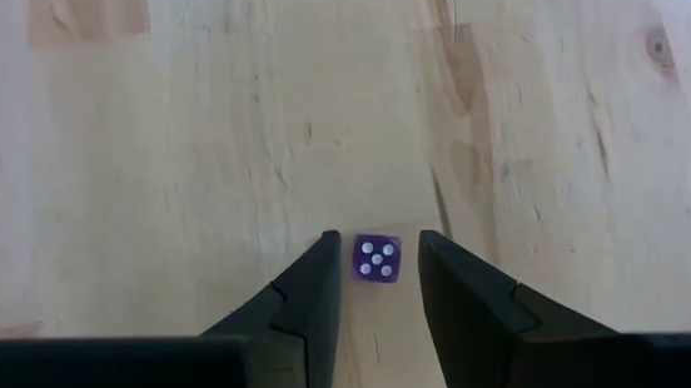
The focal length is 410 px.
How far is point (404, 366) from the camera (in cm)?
12.4
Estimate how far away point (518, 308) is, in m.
0.07
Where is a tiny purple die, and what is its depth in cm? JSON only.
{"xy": [376, 250], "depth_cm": 12.4}
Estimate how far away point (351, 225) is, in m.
0.13
